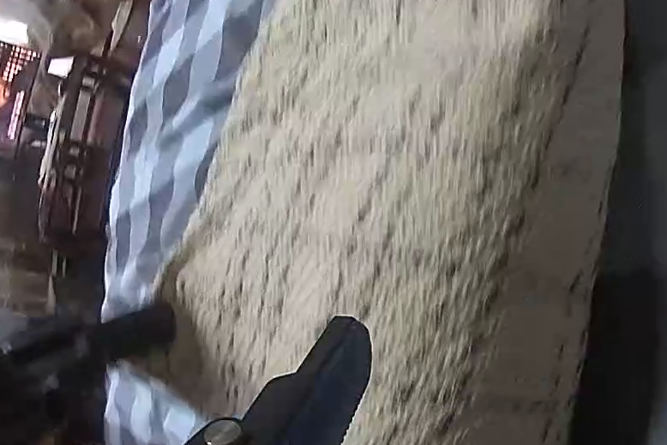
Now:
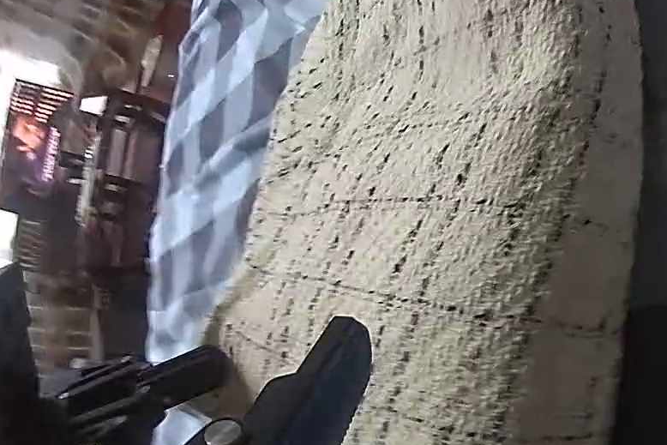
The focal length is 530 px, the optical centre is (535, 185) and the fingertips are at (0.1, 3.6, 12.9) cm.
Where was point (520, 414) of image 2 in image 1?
[485, 376]
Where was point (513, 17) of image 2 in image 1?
out of view
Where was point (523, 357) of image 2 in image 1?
[490, 315]
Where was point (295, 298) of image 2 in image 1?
[251, 251]
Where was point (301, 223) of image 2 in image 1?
[262, 174]
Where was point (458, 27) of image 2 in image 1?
out of view
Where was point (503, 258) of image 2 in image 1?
[474, 208]
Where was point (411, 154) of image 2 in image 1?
[382, 102]
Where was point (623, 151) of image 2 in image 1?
[602, 107]
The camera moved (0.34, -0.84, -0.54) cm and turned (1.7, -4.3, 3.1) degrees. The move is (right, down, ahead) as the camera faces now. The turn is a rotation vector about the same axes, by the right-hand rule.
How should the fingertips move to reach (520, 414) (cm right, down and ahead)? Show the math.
Same point in image 1: (485, 376)
Lens distortion: too large to triangulate
Depth by eye ≈ 12.8 cm
Right of the camera ≈ -0.4 cm
Down from the camera ≈ 5.9 cm
Offset = (right, down, depth) - fingertips = (-0.4, 5.9, 12.8) - (0.1, 3.6, 12.9) = (-0.5, 2.3, -0.1) cm
Between the fingers? no
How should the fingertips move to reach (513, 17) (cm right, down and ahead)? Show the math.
Same point in image 1: out of view, so can't triangulate
Depth by eye ≈ 15.5 cm
Right of the camera ≈ -0.6 cm
Down from the camera ≈ -5.1 cm
Offset = (right, down, depth) - fingertips = (-0.6, -5.1, 15.5) - (0.1, 3.6, 12.9) = (-0.7, -8.7, 2.6) cm
Between the fingers? no
